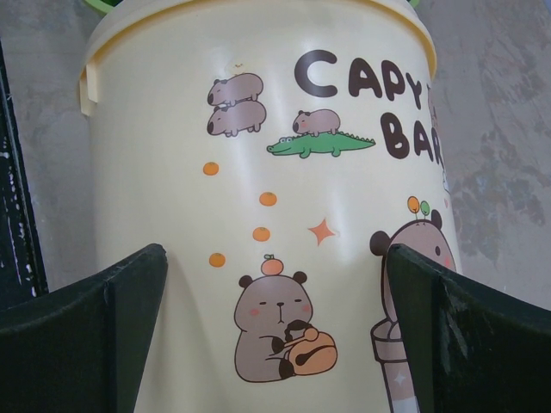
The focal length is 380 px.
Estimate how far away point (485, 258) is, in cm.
40.7
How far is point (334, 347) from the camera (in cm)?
13.9
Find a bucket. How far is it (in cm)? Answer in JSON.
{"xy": [256, 107], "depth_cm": 15.2}
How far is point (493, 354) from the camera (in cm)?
7.6
